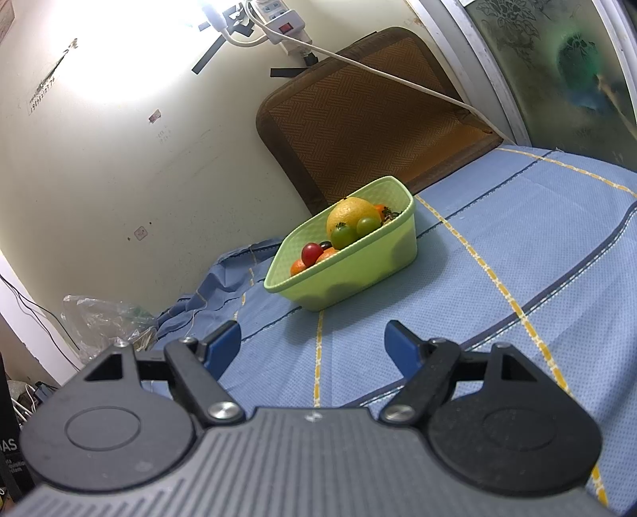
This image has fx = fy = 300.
Depth comparison between pixel (337, 373) and pixel (544, 109): which is farther?
Answer:
Pixel (544, 109)
Pixel (493, 186) and pixel (249, 374): distance?
Answer:
0.332 metres
Guess how far pixel (519, 91) is from the lens.
Answer:
0.382 metres
I'm wondering how far pixel (337, 373) is from pixel (329, 6).
Answer:
0.602 metres
